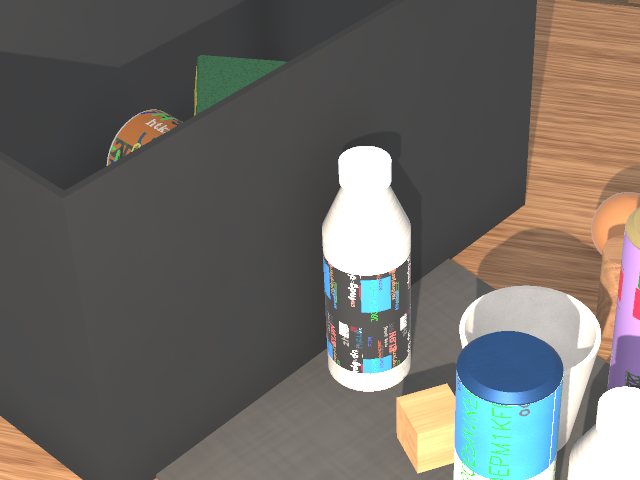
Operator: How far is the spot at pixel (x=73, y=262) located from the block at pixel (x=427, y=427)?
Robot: 232 millimetres
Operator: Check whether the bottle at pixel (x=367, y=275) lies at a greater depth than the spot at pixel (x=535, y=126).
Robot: no
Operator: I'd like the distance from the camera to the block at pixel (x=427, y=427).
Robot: 863 millimetres
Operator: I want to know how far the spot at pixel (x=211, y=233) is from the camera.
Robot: 831 millimetres
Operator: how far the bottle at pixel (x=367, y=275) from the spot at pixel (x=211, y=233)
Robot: 101 millimetres
